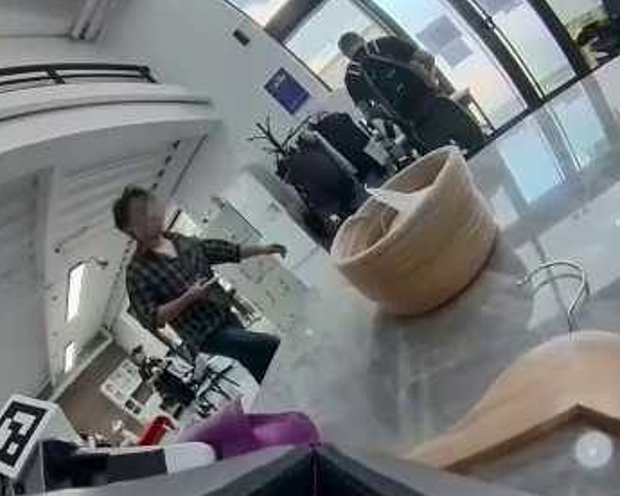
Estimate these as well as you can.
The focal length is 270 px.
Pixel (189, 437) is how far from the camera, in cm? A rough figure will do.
It's roughly 18 cm from the lens.

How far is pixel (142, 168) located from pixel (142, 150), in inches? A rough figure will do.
My estimate is 12 in.

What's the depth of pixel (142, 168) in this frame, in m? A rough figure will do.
3.05 m, roughly.

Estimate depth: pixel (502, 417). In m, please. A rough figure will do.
0.10 m, roughly.

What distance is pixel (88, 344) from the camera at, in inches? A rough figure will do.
I'd estimate 167 in.

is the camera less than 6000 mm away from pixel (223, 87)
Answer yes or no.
Yes.

